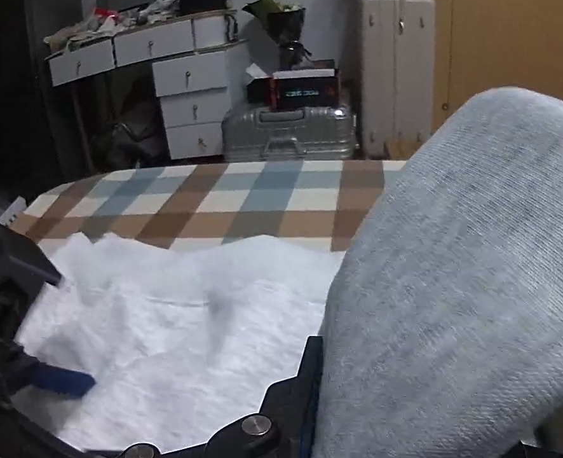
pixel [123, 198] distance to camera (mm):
600
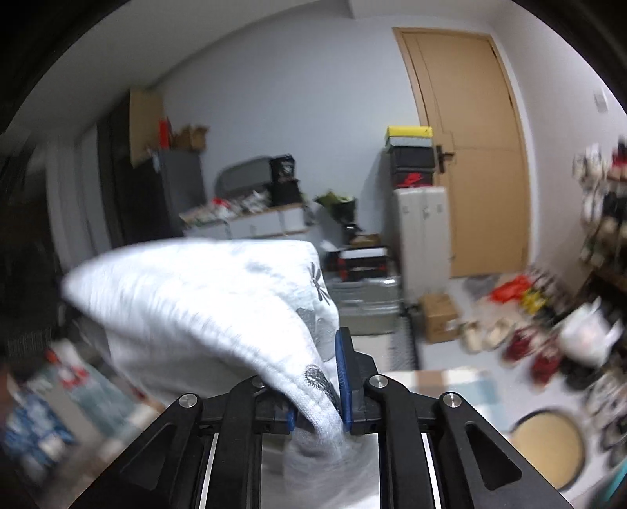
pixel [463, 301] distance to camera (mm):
1397
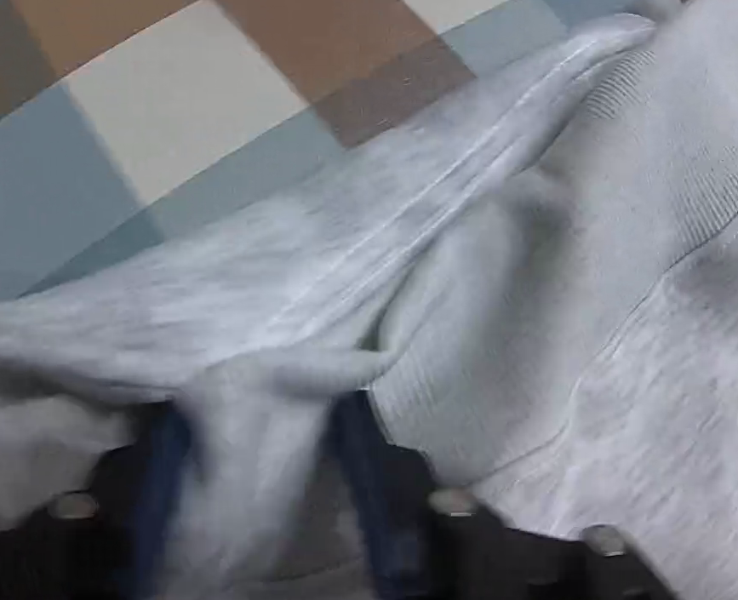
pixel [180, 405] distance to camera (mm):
108
